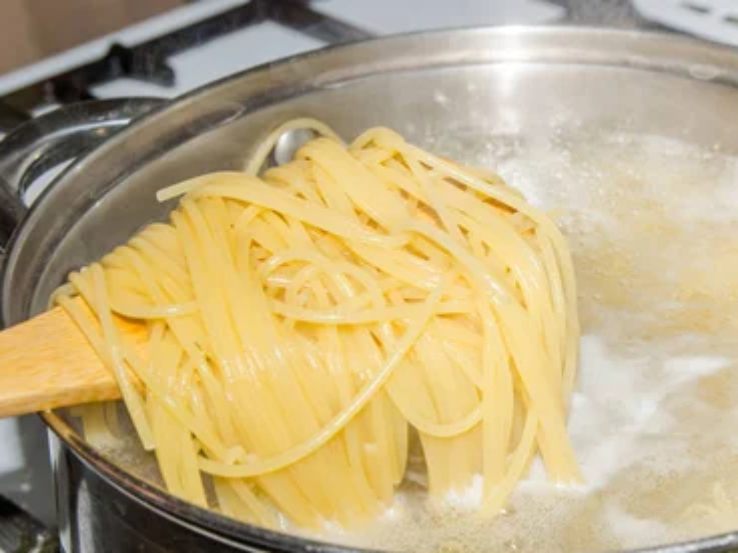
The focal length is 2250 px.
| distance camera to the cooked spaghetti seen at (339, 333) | 57 cm. |
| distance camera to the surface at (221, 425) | 56 cm. |
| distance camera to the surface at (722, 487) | 59 cm. |
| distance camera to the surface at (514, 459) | 58 cm. |
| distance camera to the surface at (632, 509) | 58 cm. |
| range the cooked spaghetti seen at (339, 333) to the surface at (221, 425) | 4 cm. |
